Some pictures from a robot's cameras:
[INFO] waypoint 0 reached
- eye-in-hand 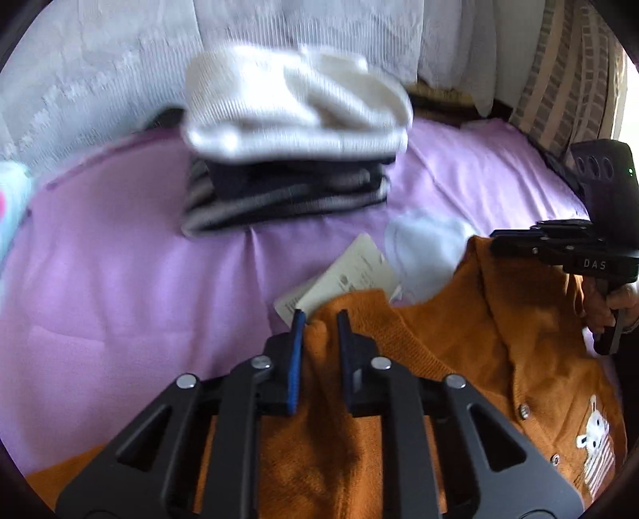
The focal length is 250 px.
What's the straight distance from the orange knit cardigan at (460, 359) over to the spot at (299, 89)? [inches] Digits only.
7.8
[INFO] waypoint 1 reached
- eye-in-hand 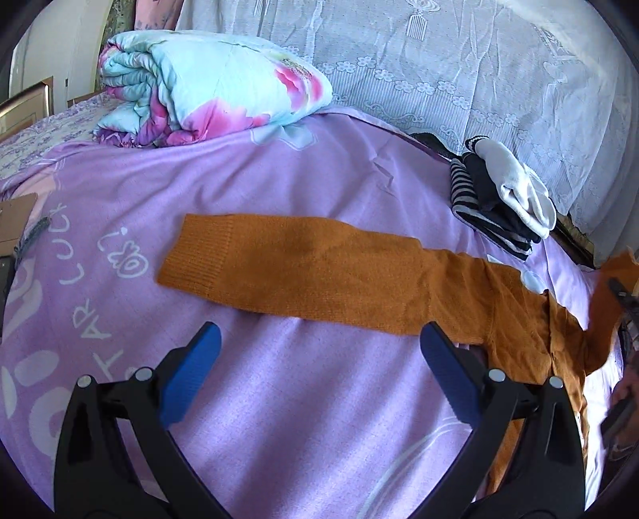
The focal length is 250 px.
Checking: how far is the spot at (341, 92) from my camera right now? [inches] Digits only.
23.1
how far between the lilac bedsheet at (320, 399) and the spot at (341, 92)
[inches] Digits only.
28.3
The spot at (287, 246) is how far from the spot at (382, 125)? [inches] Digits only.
19.5
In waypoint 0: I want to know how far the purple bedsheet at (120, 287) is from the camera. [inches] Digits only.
5.5
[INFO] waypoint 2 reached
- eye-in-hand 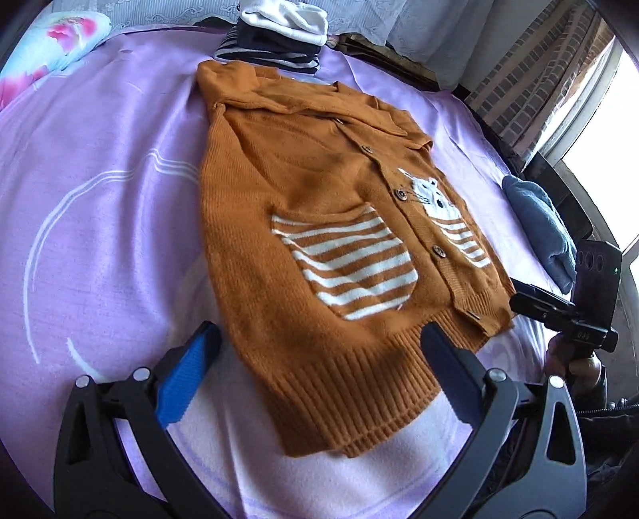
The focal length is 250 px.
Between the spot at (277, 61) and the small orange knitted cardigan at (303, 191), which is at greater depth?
spot at (277, 61)
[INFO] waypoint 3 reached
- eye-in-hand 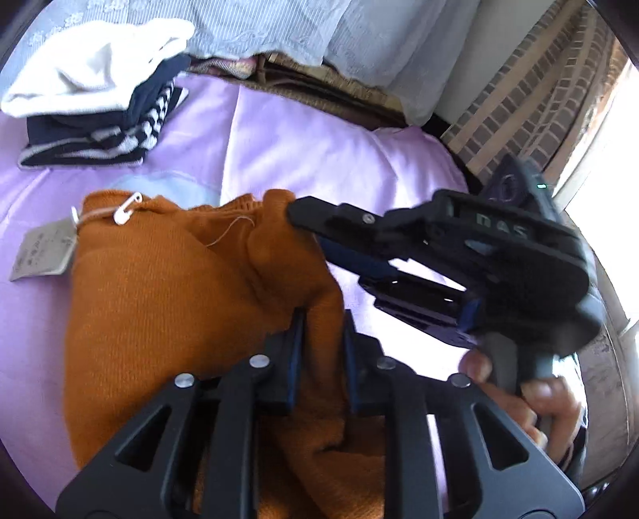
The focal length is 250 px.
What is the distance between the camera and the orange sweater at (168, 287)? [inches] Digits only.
3.9
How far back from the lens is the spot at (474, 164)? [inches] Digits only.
21.2
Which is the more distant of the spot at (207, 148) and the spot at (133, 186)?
spot at (207, 148)
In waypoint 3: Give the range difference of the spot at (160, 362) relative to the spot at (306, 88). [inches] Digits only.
-16.3
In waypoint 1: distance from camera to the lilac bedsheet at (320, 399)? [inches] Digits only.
4.6
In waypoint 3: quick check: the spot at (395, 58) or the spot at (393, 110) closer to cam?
spot at (395, 58)
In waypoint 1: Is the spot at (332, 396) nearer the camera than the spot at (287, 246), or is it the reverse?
spot at (332, 396)
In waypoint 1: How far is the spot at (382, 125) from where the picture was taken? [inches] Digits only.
20.8
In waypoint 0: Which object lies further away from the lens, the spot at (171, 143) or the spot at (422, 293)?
spot at (171, 143)
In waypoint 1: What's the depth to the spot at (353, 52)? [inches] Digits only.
19.6
